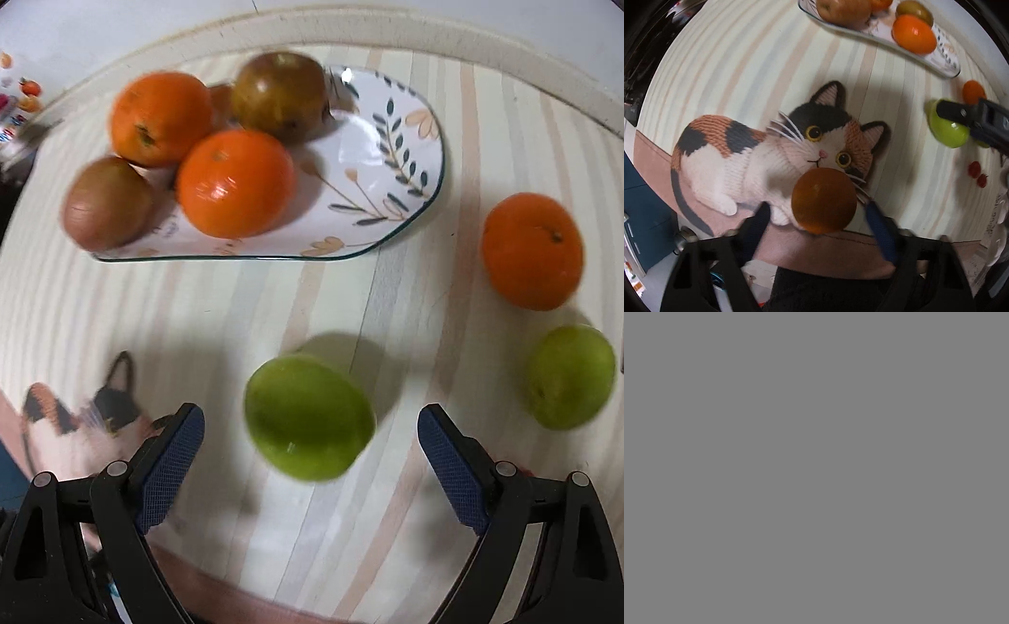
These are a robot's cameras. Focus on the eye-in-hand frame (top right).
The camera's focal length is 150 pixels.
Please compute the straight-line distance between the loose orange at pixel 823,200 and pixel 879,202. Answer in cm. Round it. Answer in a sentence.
distance from the loose orange at pixel 823,200 to pixel 879,202 is roughly 8 cm
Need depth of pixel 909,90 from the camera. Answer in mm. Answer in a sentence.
The camera sees pixel 909,90 at a depth of 141 mm.
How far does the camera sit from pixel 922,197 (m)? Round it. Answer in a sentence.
Pixel 922,197 has a depth from the camera of 0.15 m.
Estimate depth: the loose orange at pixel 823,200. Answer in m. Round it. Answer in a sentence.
The loose orange at pixel 823,200 lies at roughly 0.09 m from the camera.
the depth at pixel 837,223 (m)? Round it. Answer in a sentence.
The z-distance from the camera to pixel 837,223 is 0.10 m.
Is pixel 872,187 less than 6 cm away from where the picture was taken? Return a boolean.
False
